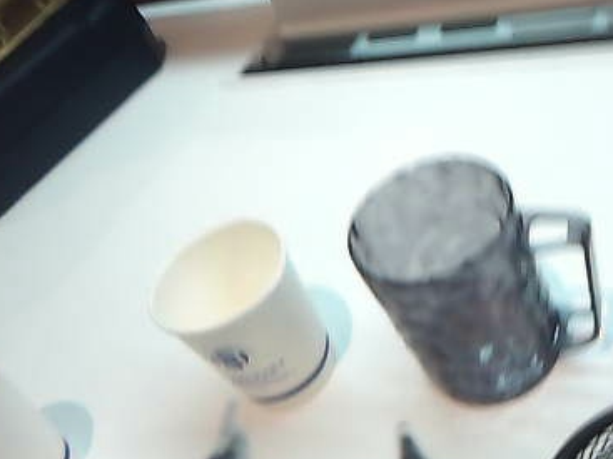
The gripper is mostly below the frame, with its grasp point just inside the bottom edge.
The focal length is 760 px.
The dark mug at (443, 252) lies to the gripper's right.
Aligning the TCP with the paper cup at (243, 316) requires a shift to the left.
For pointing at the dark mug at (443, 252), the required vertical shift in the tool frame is down.
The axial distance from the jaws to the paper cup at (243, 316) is 19.4 cm.
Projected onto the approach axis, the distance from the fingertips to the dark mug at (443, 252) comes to 24.7 cm.
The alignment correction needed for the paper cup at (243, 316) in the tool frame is 6.2 cm left and 16.5 cm down.
